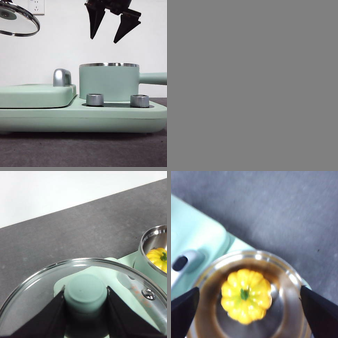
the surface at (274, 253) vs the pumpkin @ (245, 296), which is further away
I think the surface at (274, 253).

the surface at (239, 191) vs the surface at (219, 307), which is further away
I think the surface at (239, 191).

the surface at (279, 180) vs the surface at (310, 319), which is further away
I think the surface at (279, 180).

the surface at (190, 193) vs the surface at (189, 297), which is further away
I think the surface at (190, 193).

